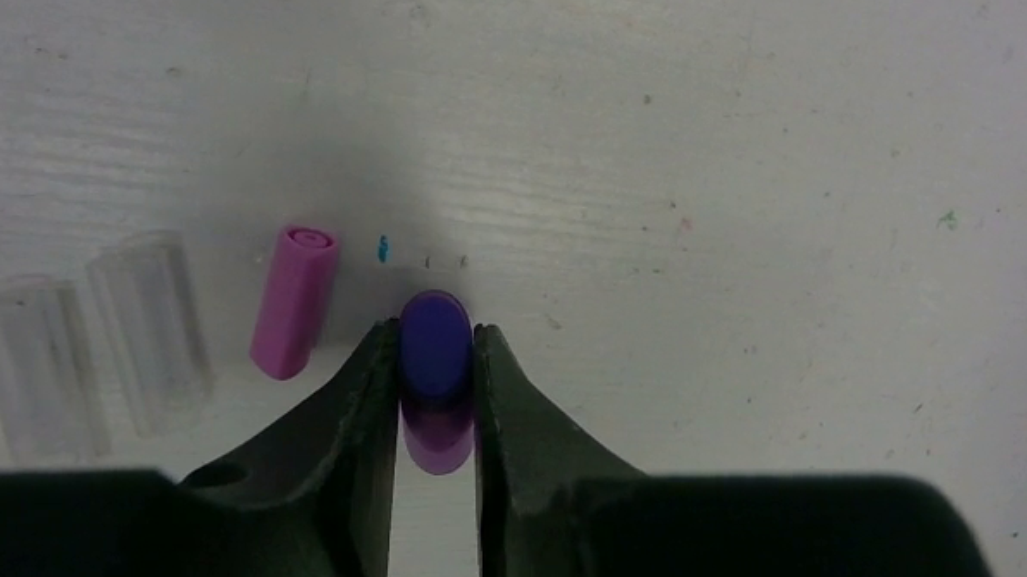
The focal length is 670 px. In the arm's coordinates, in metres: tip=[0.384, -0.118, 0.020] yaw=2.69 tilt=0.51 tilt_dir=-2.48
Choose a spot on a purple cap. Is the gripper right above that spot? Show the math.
Purple cap: at (435, 329)
Going straight down, the gripper lands at: (449, 336)
Offset right in the image ~ -0.005 m
Offset up in the image ~ 0.008 m
Image right, in the arm's axes = (cos(yaw), sin(yaw)) = (cos(2.69), sin(2.69)) = (-0.900, 0.436)
Image up, in the arm's axes = (-sin(yaw), cos(yaw)) = (-0.436, -0.900)
Move = offset right * image right + offset up * image up = -0.005 * (-0.900, 0.436) + 0.008 * (-0.436, -0.900) = (0.001, -0.009) m
Goal = tip + move = (0.384, -0.118) + (0.001, -0.009) = (0.385, -0.127) m
Distance to move = sqrt(0.001**2 + (-0.009)**2) = 0.009 m
Lined up (within 0.02 m)? 0.009 < 0.02, so yes
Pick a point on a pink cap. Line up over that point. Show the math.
Pink cap: at (295, 300)
Going straight down, the gripper lands at: (449, 336)
Offset right in the image ~ -0.032 m
Offset up in the image ~ 0.012 m
Image right, in the arm's axes = (cos(yaw), sin(yaw)) = (cos(2.69), sin(2.69)) = (-0.900, 0.436)
Image up, in the arm's axes = (-sin(yaw), cos(yaw)) = (-0.436, -0.900)
Move = offset right * image right + offset up * image up = -0.032 * (-0.900, 0.436) + 0.012 * (-0.436, -0.900) = (0.024, -0.025) m
Goal = tip + move = (0.384, -0.118) + (0.024, -0.025) = (0.408, -0.143) m
Distance to move = sqrt(0.024**2 + (-0.025)**2) = 0.035 m
Lined up to begin with (within 0.02 m)? 0.035 >= 0.02, so no
